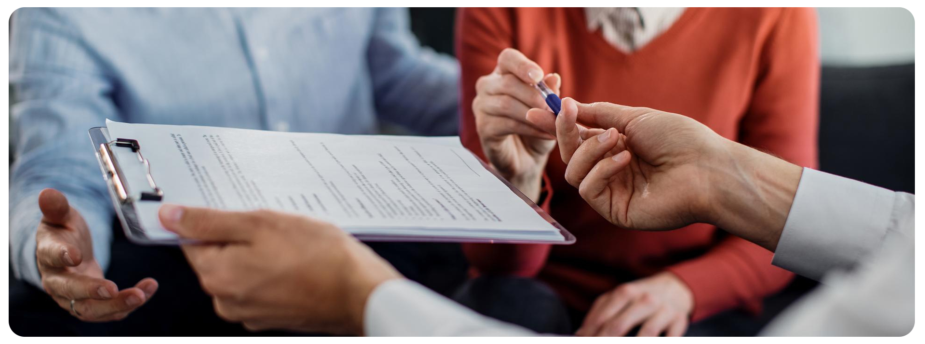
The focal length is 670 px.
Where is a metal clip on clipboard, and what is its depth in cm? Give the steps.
Pixel: (119, 175)
Edges: (106, 142), (149, 200)
Size in the image = √((149 − 106)² + (200 − 142)²) = 72 px
Actual size ≈ 4.8 cm
Depth = focal length × actual size ÷ size in the image = 670 × 4.8 ÷ 72 = 44.7 cm
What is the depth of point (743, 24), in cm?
73.1
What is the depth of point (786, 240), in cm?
53.9
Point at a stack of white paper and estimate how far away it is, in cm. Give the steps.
Pixel: (332, 180)
Edges: (117, 154), (561, 236)
Size in the image = √((561 − 117)² + (236 − 154)²) = 452 px
Actual size ≈ 33.3 cm
Depth = focal length × actual size ÷ size in the image = 670 × 33.3 ÷ 452 = 49.4 cm
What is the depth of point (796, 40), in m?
0.729
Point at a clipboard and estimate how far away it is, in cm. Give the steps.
Pixel: (155, 193)
Edges: (104, 178), (574, 238)
Size in the image = √((574 − 104)² + (238 − 178)²) = 474 px
Actual size ≈ 31.5 cm
Depth = focal length × actual size ÷ size in the image = 670 × 31.5 ÷ 474 = 44.5 cm
